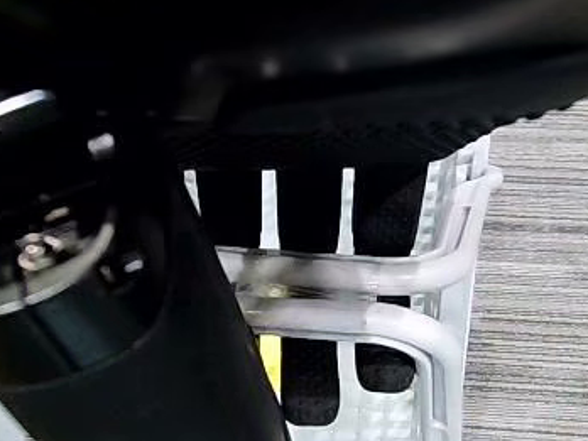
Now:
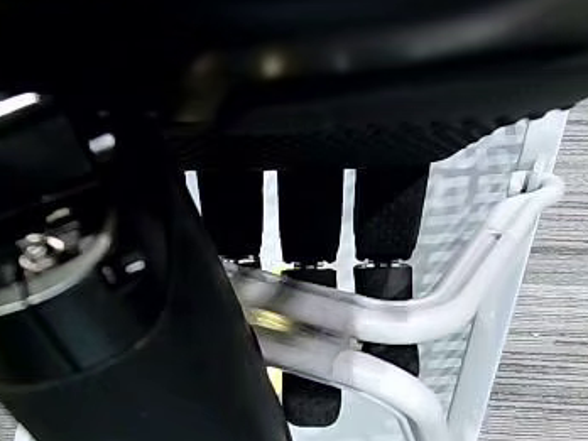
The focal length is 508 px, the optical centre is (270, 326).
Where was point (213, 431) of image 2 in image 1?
on the gripper
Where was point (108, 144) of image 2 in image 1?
on the gripper
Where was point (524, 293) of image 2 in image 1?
hidden
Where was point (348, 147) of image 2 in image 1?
on the gripper
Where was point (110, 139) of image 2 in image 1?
on the gripper
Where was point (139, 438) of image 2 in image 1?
on the gripper
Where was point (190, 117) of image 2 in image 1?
on the gripper
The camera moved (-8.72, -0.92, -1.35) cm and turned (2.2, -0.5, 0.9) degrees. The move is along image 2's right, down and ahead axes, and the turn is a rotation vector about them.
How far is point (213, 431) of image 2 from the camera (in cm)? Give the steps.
Match in image 1: it moves with the camera, so can't triangulate
Estimated depth ≈ 6.9 cm
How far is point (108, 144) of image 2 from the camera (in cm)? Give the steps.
Match in image 1: it moves with the camera, so can't triangulate
Estimated depth ≈ 5.5 cm
